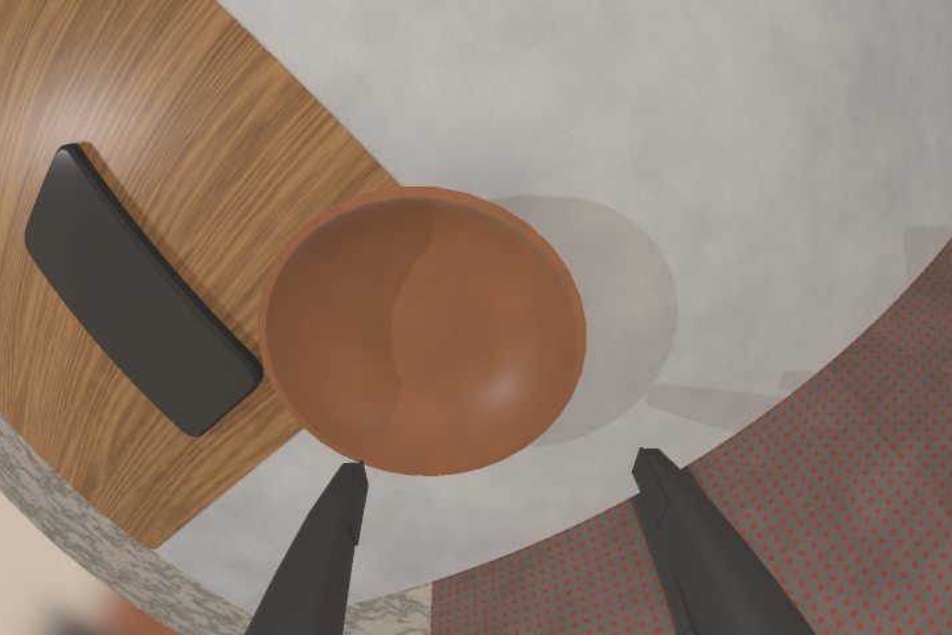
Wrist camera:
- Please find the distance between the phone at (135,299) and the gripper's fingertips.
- approx. 16.3 cm
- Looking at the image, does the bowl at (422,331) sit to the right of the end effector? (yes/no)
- no
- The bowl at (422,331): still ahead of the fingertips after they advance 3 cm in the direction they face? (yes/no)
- yes
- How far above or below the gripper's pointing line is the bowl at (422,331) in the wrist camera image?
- up: 0.6 cm
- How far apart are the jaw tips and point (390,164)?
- approx. 10.1 cm
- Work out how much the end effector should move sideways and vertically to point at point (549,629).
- right: 9.8 cm; down: 42.3 cm
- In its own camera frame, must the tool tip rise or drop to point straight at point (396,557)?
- down
